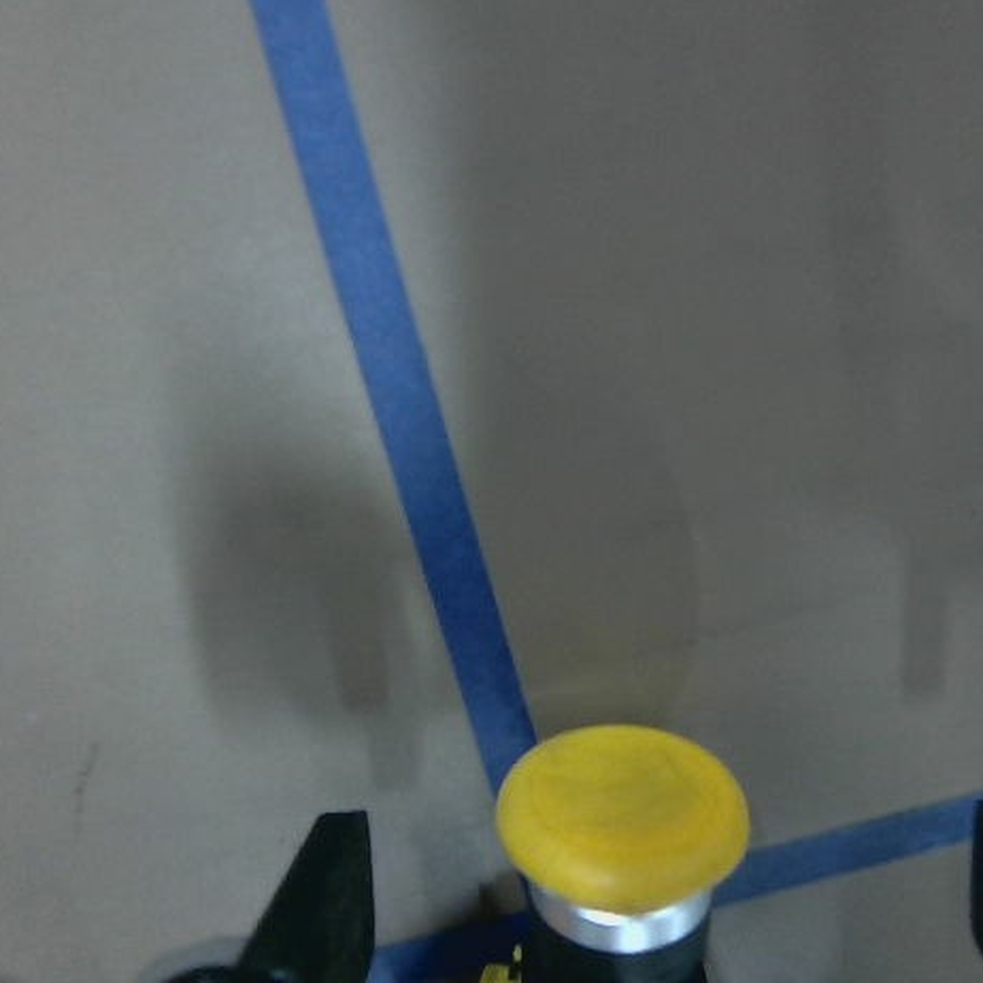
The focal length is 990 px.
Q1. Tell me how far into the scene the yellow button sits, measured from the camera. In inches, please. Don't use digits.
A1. Six inches

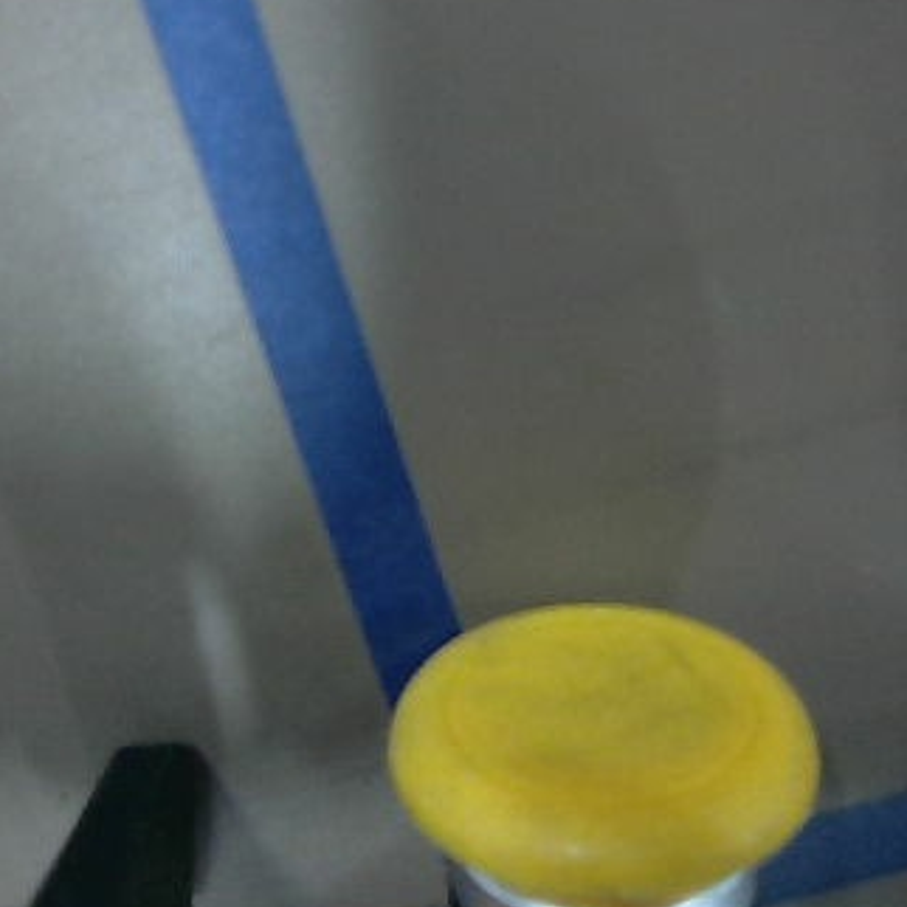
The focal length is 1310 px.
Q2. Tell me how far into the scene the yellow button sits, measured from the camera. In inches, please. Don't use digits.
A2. Five inches

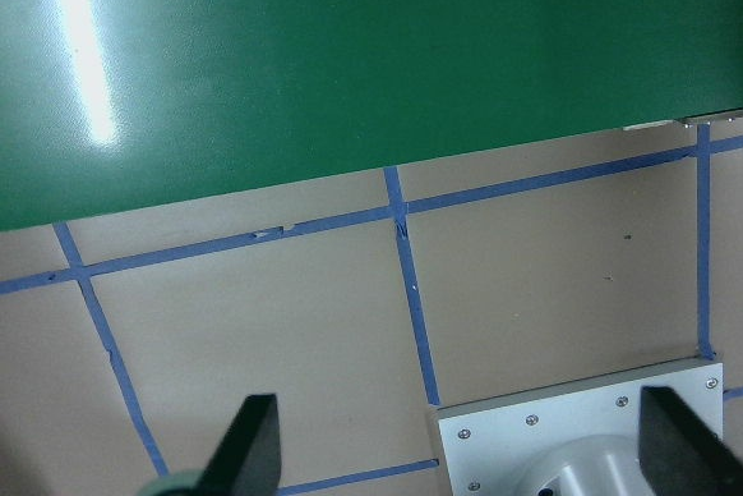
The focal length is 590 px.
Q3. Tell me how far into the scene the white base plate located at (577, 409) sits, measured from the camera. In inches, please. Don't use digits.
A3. Twenty inches

